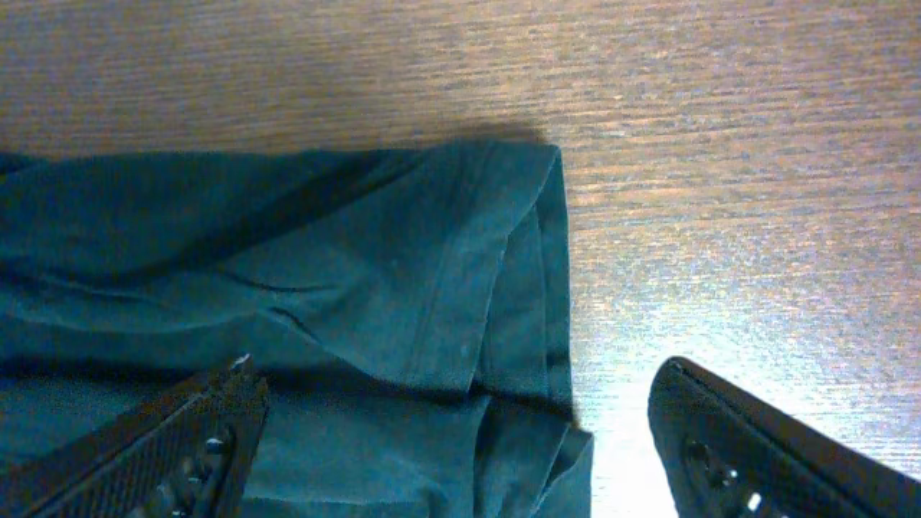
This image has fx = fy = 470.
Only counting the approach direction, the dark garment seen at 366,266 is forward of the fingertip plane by 8 centimetres.
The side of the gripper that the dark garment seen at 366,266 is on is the left.
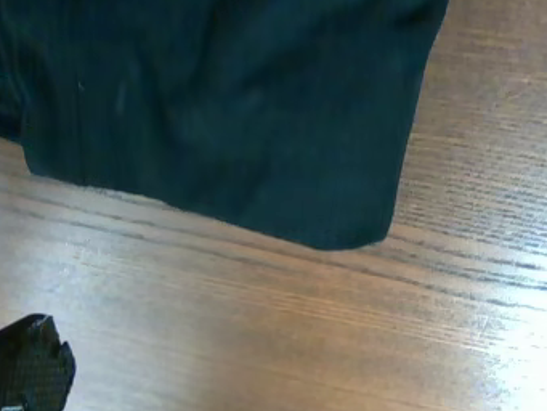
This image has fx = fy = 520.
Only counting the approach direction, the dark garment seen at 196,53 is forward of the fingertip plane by 13 centimetres.
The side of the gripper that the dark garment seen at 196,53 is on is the left.
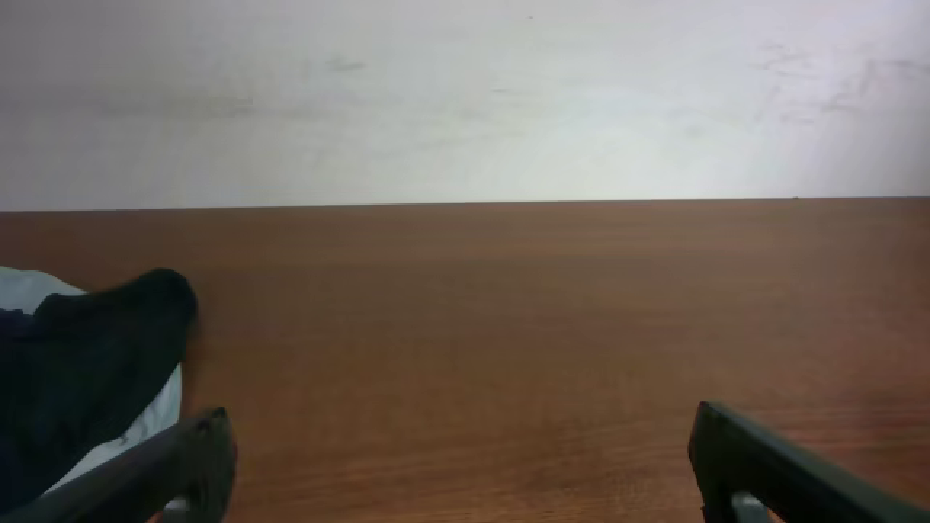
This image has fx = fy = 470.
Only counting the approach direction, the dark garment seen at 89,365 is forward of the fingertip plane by 17 centimetres.
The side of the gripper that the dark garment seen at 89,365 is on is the left.
